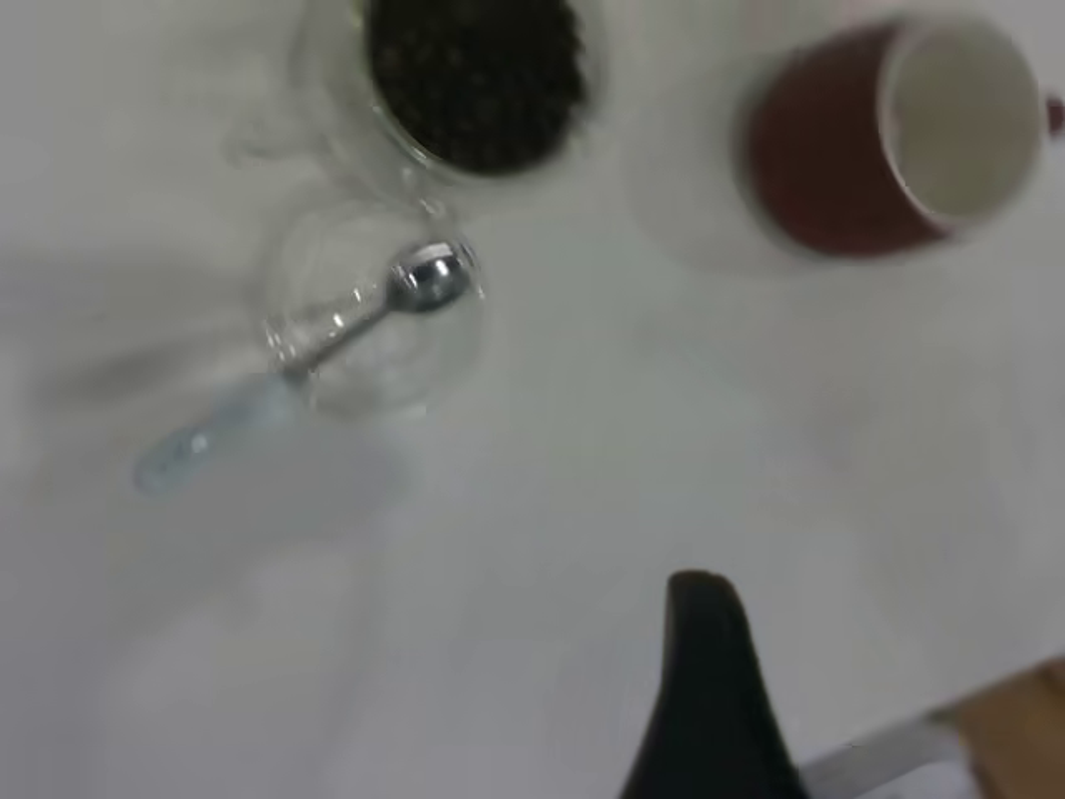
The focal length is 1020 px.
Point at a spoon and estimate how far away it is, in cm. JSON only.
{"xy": [430, 275], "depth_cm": 40.5}
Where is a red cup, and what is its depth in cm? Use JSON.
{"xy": [856, 173], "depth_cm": 38.5}
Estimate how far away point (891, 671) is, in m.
0.498
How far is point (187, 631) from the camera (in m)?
0.387
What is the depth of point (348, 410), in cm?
40.1
